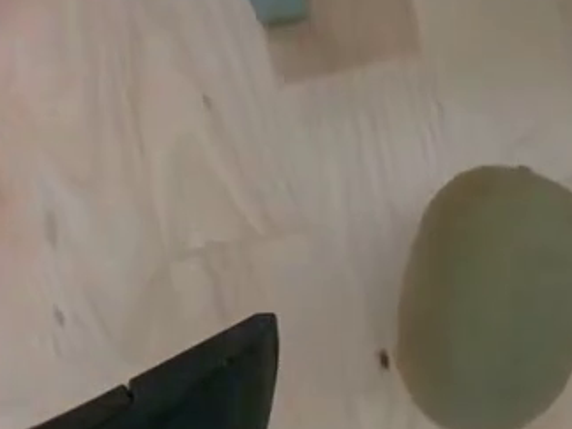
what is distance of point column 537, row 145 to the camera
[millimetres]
171 mm
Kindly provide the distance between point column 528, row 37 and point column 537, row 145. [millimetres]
36 mm
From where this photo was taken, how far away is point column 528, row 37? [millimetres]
175 mm
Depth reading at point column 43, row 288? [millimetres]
195 mm
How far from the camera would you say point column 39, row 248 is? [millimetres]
196 mm
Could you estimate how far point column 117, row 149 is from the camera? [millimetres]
195 mm
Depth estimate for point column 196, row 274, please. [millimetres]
187 mm
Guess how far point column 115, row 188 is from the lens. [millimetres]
194 mm
